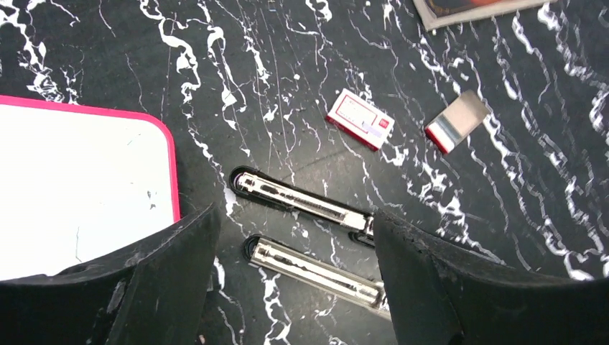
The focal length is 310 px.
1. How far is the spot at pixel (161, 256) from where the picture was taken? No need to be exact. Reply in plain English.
I'd say 9 cm.
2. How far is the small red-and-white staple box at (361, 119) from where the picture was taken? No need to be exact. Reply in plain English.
I'd say 34 cm.
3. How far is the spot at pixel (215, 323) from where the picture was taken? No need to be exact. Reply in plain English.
I'd say 30 cm.
